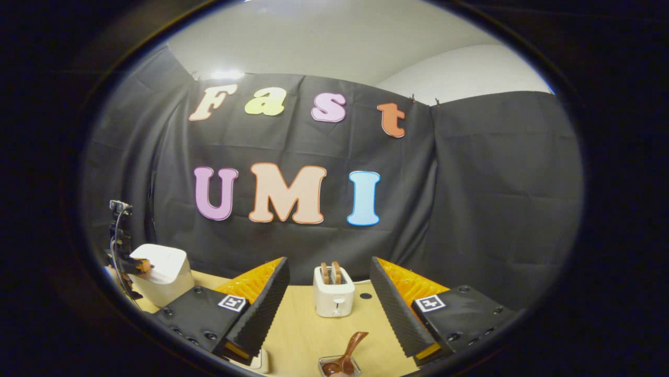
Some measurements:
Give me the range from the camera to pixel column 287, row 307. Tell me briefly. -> About 19.1 in.
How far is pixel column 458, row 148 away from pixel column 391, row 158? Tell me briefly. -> My estimate is 17.4 in.
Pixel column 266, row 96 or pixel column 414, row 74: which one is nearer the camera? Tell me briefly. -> Pixel column 266, row 96 is nearer the lens.
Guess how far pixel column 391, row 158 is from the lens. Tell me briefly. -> It's about 35.6 in away.
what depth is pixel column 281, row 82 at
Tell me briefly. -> It's roughly 31.2 in from the lens.
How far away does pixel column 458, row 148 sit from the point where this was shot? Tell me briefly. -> 30.5 in.
